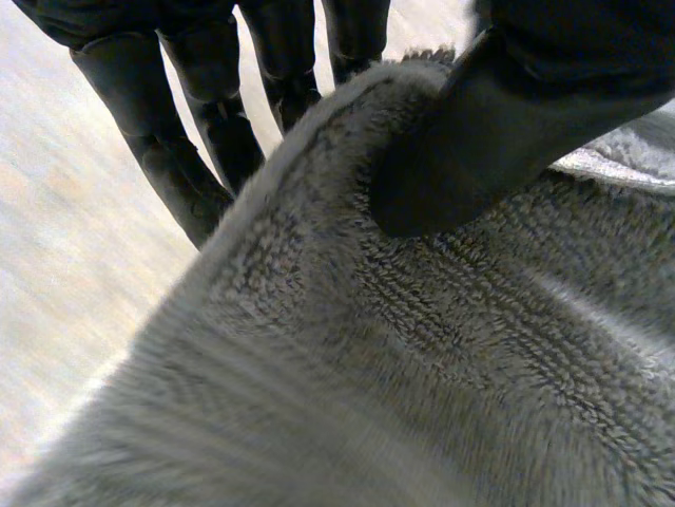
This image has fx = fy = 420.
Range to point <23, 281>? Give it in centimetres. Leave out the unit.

54.0

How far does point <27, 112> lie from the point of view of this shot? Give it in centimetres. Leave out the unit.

53.4

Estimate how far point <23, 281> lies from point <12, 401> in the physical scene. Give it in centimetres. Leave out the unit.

15.9

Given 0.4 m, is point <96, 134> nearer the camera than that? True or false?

false

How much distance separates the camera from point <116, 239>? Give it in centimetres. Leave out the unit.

57.2

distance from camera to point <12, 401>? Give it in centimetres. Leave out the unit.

54.0

